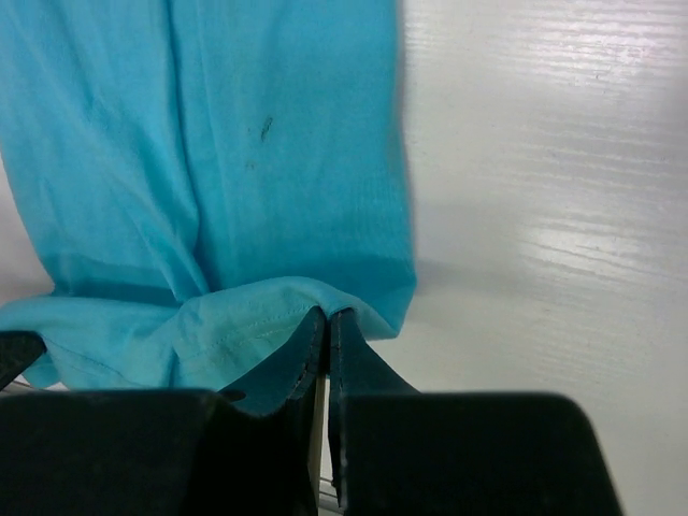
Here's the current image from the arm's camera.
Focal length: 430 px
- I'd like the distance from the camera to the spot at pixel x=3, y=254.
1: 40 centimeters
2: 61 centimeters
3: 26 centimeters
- 3: 26 centimeters
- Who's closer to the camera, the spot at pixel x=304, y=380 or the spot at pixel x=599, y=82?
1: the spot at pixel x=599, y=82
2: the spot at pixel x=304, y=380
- 2: the spot at pixel x=304, y=380
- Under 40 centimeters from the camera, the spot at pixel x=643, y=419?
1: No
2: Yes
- 2: Yes
